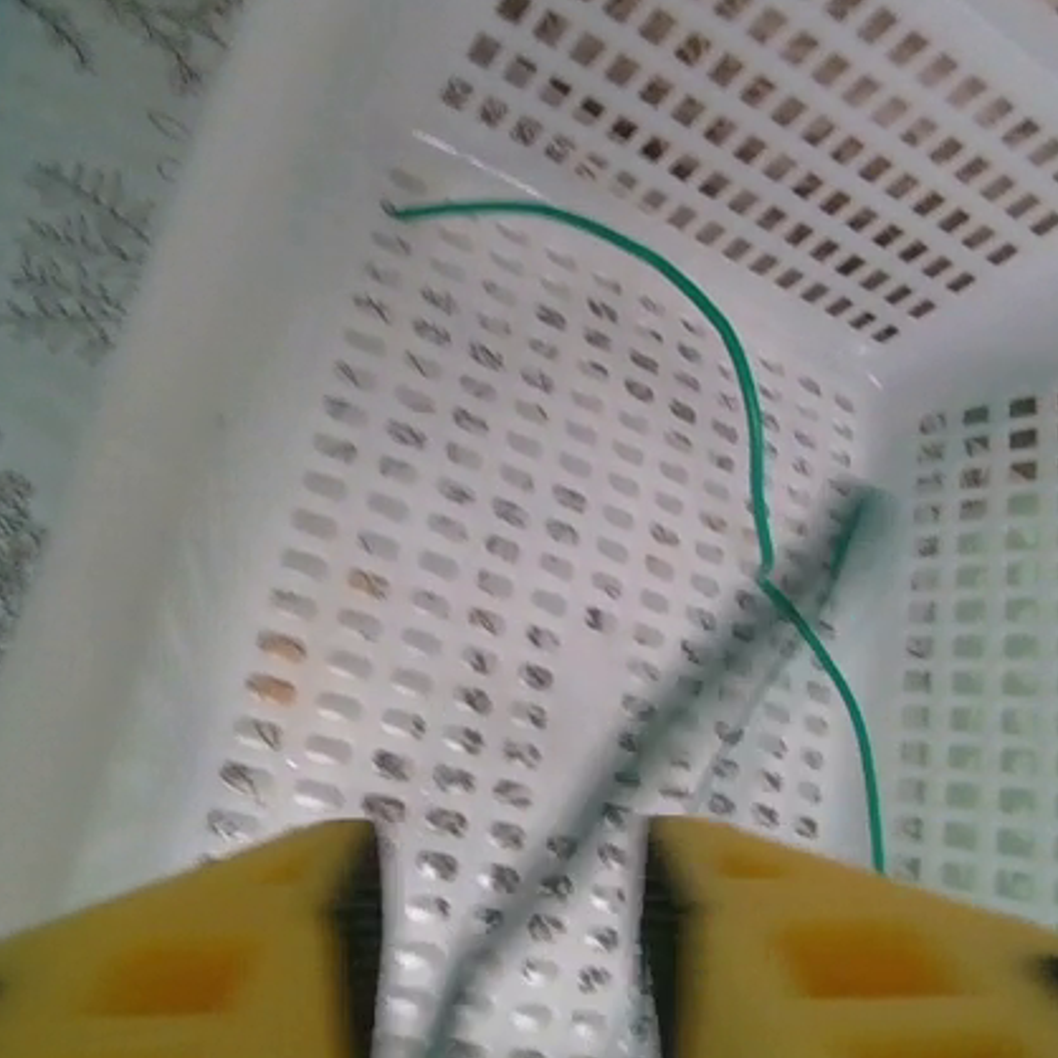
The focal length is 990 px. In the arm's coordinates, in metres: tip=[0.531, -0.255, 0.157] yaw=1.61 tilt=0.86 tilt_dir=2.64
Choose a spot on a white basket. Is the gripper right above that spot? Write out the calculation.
White basket: pixel (148, 553)
Going straight down, the gripper lands at: (191, 811)
Gap right in the picture ≈ -0.031 m
Gap up in the picture ≈ 0.033 m
Picture right, in the arm's axes = (cos(yaw), sin(yaw)) = (cos(1.61), sin(1.61)) = (-0.039, 0.999)
Picture up, in the arm's axes = (-sin(yaw), cos(yaw)) = (-0.999, -0.039)
Move = gap right * picture right + gap up * picture up = -0.031 * (-0.039, 0.999) + 0.033 * (-0.999, -0.039) = (-0.032, -0.032) m
Goal = tip + move = (0.531, -0.255) + (-0.032, -0.032) = (0.499, -0.287) m
Length of the move = sqrt((-0.032)^2 + (-0.032)^2) = 0.045 m
Lined up (within 0.02 m)? 0.045 >= 0.02, so no
